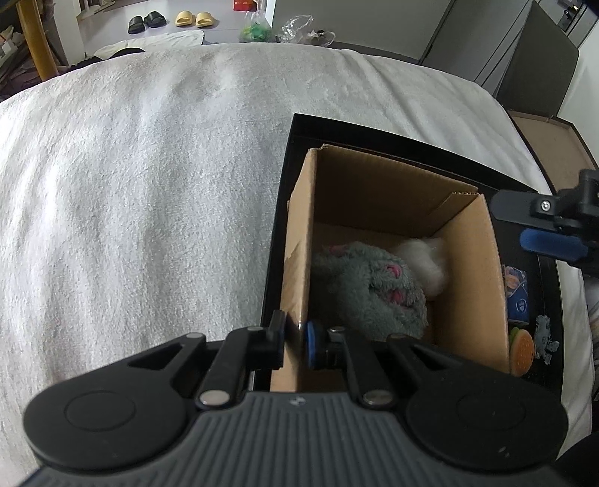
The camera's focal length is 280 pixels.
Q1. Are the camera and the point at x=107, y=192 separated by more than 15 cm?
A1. Yep

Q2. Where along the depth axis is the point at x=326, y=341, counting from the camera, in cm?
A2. Somewhere near 10.0 cm.

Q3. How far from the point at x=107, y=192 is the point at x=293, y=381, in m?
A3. Estimated: 0.262 m.

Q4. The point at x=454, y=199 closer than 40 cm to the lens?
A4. Yep

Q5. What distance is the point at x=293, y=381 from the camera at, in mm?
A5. The point at x=293, y=381 sits about 122 mm away.

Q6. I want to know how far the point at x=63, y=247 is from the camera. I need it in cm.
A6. About 21.0 cm from the camera.

